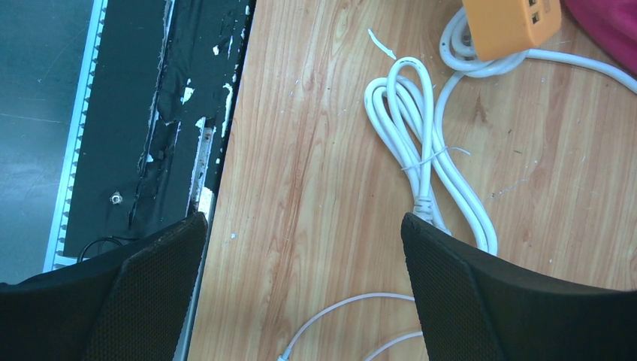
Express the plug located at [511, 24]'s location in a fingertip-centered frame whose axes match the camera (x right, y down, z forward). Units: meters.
[0.115, -0.105, 0.029]
